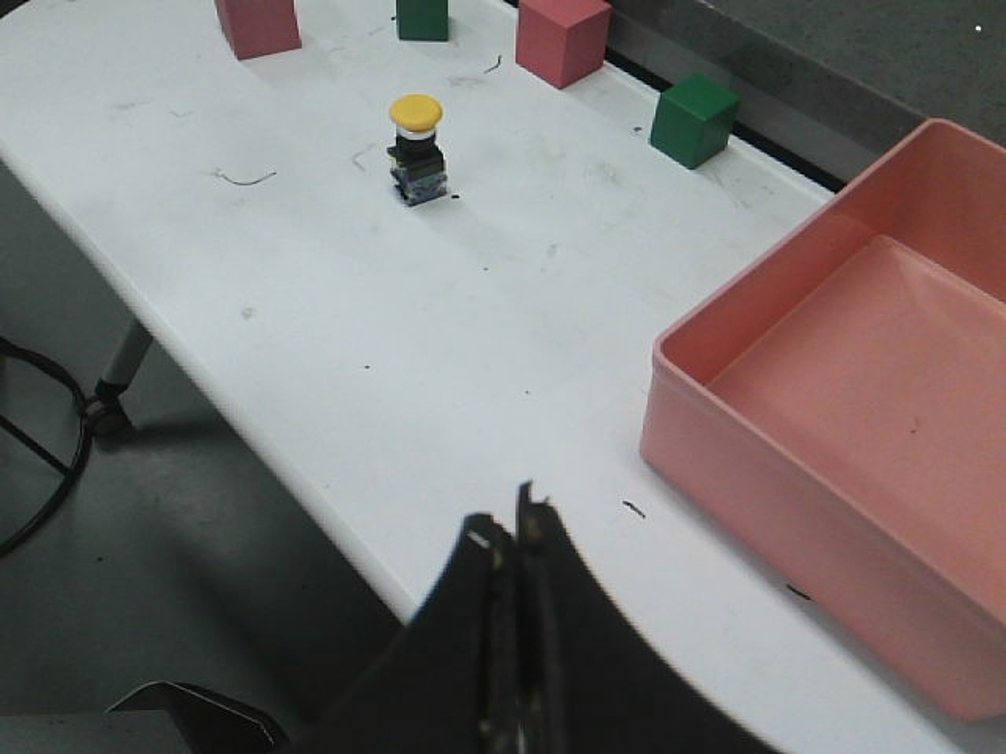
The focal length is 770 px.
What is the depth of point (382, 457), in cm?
47.3
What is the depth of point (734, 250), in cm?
59.6
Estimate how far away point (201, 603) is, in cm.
114.1
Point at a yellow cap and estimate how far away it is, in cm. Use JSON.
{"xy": [417, 113], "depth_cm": 56.0}
